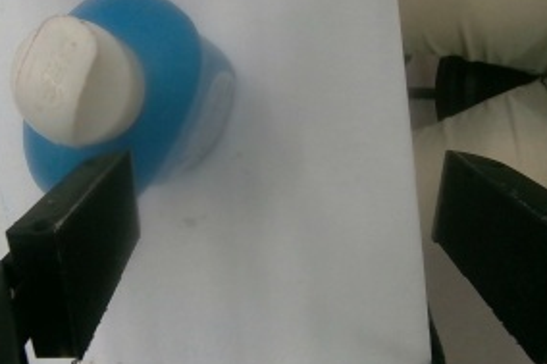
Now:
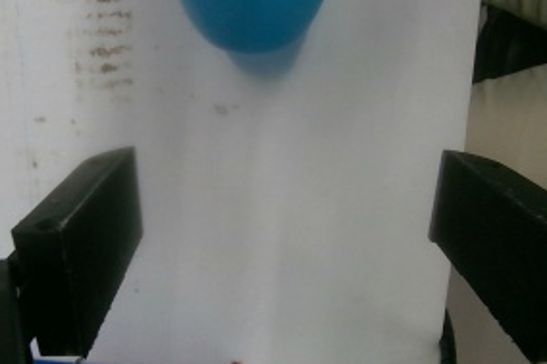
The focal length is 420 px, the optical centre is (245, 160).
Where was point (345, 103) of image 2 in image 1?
[301, 192]
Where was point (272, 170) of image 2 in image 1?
[244, 263]
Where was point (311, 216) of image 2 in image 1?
[287, 299]
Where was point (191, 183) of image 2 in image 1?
[173, 285]
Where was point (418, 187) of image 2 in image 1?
[382, 258]
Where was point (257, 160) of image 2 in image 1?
[229, 256]
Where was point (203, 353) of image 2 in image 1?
out of view
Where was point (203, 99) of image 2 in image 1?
[171, 208]
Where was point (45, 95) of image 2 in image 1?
hidden
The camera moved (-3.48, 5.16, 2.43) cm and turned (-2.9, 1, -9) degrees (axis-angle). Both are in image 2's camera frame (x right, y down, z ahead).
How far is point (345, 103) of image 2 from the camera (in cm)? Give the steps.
In image 1: (301, 192)
Lens distortion: small
With the camera's turn undone = (301, 192) rotated by (2.9, -1, 9) degrees = (289, 178)
Disparity in y = 178 − 103 = 75 px
Pixels from centre = 178 − 160 = 18 px
Depth = (focal length × move down − pixels from centre × move ahead) / disparity = (420 × 5.16 − 18 × 2.43) / 75 = (2167.2 − 43.74) / 75 = 2123.46 / 75 = 28.3 cm
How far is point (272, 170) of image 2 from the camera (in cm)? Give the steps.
In image 1: (244, 263)
Lens distortion: small
With the camera's turn undone = (244, 263) rotated by (2.9, -1, 9) degrees = (222, 239)
Disparity in y = 239 − 170 = 69 px
Pixels from centre = 239 − 160 = 79 px
Depth = (focal length × move down − pixels from centre × move ahead) / disparity = (420 × 5.16 − 79 × 2.43) / 69 = (2167.2 − 191.97) / 69 = 1975.23 / 69 = 28.6 cm
